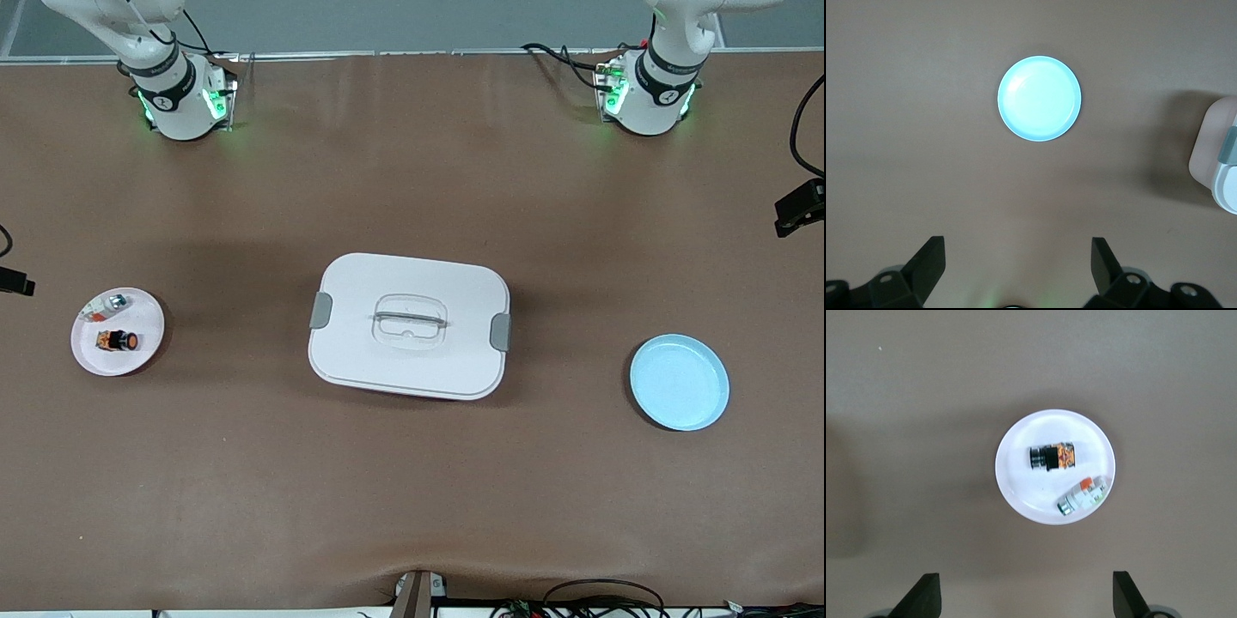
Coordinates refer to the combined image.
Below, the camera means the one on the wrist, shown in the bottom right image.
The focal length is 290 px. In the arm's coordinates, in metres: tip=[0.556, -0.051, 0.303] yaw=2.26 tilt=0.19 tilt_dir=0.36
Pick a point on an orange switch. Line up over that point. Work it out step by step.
Orange switch: at (1055, 458)
Going straight down, the gripper lands at: (1047, 456)
Offset right in the picture ≈ 0.010 m
Offset up in the picture ≈ -0.004 m
Picture right, in the arm's axes = (cos(yaw), sin(yaw)) = (cos(2.26), sin(2.26)) = (-0.636, 0.772)
Picture up, in the arm's axes = (-sin(yaw), cos(yaw)) = (-0.772, -0.636)
Move = offset right · picture right + offset up · picture up = 0.010 · (-0.636, 0.772) + (-0.004) · (-0.772, -0.636) = (-0.003, 0.010) m
Target = tip + move = (0.556, -0.051) + (-0.003, 0.010) = (0.553, -0.041) m
Distance to move = √((-0.003)² + 0.010²) = 0.010 m
Lined up before moving (within 0.02 m)? 0.010 < 0.02, so yes
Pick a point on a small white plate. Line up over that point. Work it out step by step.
Small white plate: at (1021, 494)
Going straight down, the gripper lands at: (1047, 456)
Offset right in the picture ≈ -0.045 m
Offset up in the picture ≈ -0.072 m
Picture right, in the arm's axes = (cos(yaw), sin(yaw)) = (cos(2.26), sin(2.26)) = (-0.636, 0.772)
Picture up, in the arm's axes = (-sin(yaw), cos(yaw)) = (-0.772, -0.636)
Move = offset right · picture right + offset up · picture up = -0.045 · (-0.636, 0.772) + (-0.072) · (-0.772, -0.636) = (0.084, 0.011) m
Target = tip + move = (0.556, -0.051) + (0.084, 0.011) = (0.640, -0.040) m
Distance to move = √(0.084² + 0.011²) = 0.085 m
Lined up before moving (within 0.02 m)? 0.085 ≥ 0.02, so no
